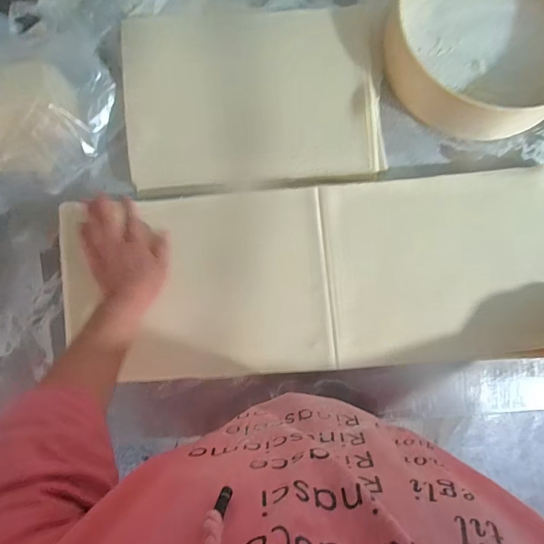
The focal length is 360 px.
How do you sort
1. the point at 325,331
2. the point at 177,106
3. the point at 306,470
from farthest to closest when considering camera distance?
1. the point at 177,106
2. the point at 325,331
3. the point at 306,470

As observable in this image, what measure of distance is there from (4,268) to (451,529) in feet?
2.074

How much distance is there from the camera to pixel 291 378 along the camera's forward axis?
0.513 m

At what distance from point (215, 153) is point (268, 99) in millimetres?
113

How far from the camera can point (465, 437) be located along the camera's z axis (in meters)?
1.343

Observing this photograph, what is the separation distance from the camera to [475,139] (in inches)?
22.63

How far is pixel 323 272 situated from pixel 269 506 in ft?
1.072

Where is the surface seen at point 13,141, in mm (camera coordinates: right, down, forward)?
(-386, -194, 535)

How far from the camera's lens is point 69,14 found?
54.2cm

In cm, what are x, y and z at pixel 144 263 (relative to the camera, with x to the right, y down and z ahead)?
(-16.6, -1.0, 46.1)

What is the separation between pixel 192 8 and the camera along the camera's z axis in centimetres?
59.1

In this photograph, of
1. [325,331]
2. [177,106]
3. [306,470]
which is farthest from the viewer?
[177,106]

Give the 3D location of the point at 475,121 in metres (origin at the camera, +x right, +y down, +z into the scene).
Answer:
(0.299, -0.220, 0.547)

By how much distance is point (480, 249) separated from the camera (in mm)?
523

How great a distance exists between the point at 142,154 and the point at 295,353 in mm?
366

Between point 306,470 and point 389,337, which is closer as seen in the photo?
point 306,470

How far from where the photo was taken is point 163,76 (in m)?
0.540

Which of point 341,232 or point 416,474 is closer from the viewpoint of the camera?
point 416,474

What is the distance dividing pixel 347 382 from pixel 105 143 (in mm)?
518

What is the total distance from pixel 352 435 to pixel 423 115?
0.487 m

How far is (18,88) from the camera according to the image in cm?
49.6

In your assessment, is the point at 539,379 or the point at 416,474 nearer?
the point at 416,474

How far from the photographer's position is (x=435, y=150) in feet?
1.891
